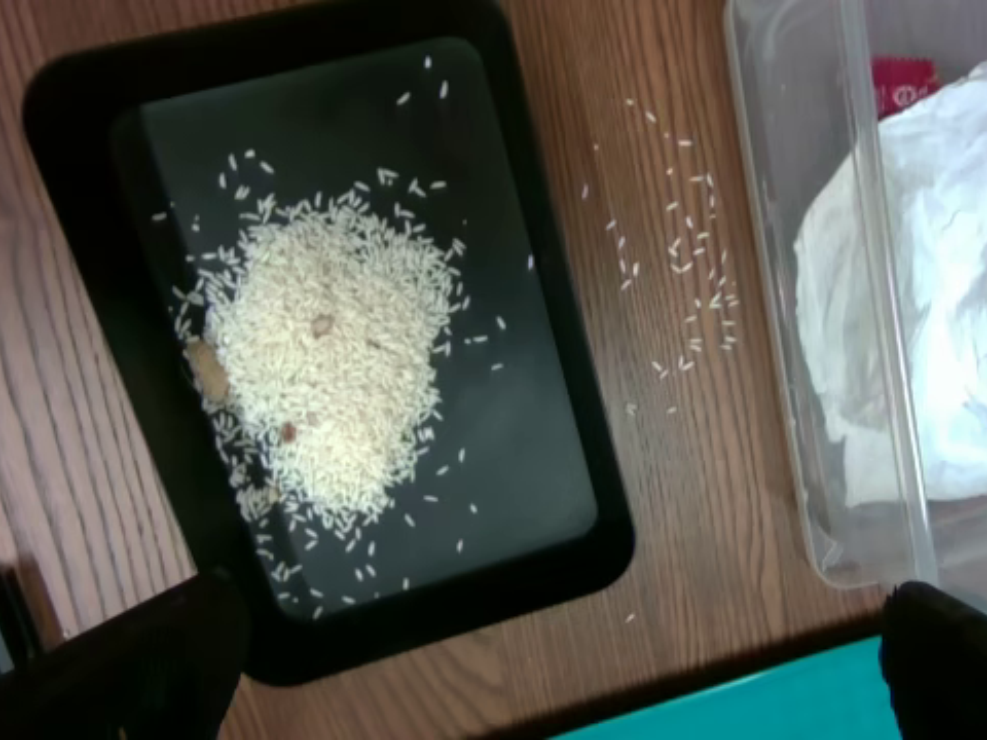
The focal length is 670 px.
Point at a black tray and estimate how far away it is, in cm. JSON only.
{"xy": [587, 473], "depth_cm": 34.2}
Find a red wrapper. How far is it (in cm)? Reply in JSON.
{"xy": [905, 85], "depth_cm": 29.1}
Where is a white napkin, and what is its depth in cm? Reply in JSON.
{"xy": [957, 307], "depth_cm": 31.4}
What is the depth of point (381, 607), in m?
0.334
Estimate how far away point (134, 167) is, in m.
0.287
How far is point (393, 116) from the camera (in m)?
0.300
